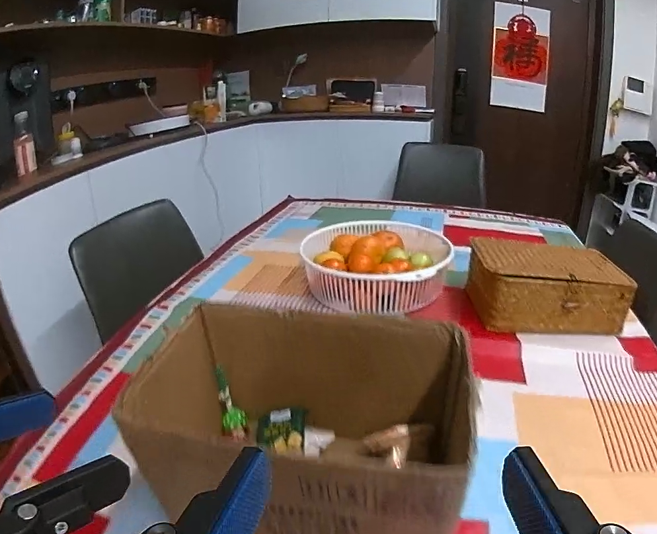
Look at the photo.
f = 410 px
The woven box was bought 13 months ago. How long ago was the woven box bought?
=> 13 months ago
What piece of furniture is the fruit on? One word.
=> Table
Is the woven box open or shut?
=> The woven box is shut.
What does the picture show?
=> A table with a patchwork cloth holds an open cardboard box with a few packets in it, a white basket of fruit and a woven box, with chairs and a curved counter behind and gripper parts in front.
Depth of the woven lidded box at 550,283 from the viewer? Report lengths in m. Round it. Return JSON.
=> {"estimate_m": 0.52}
